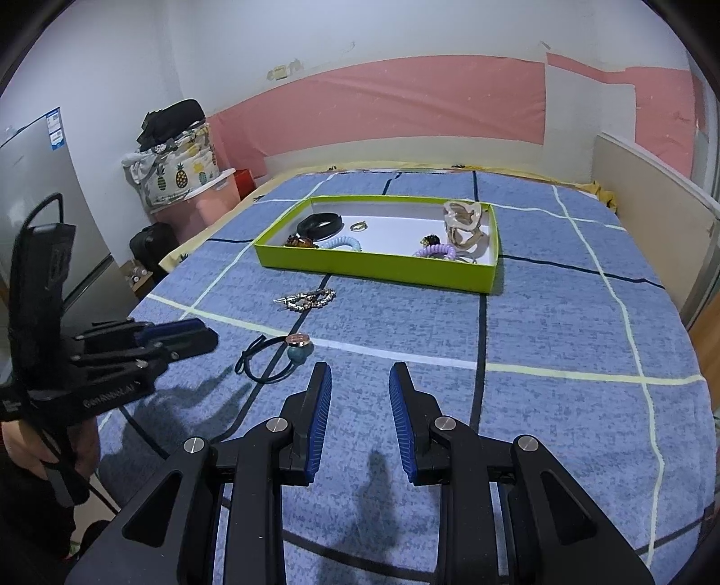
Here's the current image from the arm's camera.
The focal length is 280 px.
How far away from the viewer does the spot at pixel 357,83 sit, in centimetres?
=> It's about 114.3 cm away.
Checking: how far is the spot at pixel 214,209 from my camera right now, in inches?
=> The camera is 52.2 in from the spot at pixel 214,209.
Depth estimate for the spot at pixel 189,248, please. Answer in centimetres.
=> It's roughly 105.3 cm from the lens.
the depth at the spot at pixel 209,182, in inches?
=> The spot at pixel 209,182 sits about 49.4 in away.
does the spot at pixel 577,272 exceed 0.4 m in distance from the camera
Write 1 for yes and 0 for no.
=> 0
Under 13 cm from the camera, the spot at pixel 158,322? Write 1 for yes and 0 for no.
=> 0
